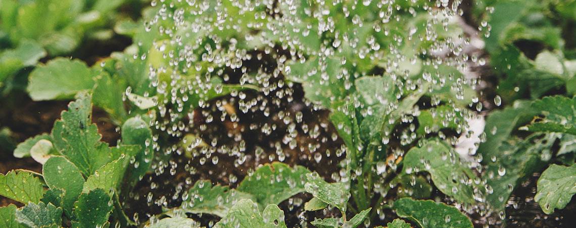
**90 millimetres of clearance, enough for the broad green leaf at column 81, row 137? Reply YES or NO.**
YES

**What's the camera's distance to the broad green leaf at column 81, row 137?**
76.0 centimetres

